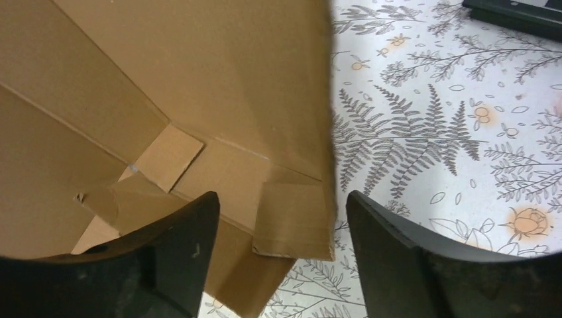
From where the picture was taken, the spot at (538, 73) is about 21.4 centimeters away.
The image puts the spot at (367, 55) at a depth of 25.8 centimeters.
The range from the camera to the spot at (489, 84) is 22.1 centimeters.
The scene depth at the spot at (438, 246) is 7.5 centimeters.
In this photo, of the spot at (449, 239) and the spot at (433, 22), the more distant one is the spot at (433, 22).
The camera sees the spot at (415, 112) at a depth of 23.0 centimeters.
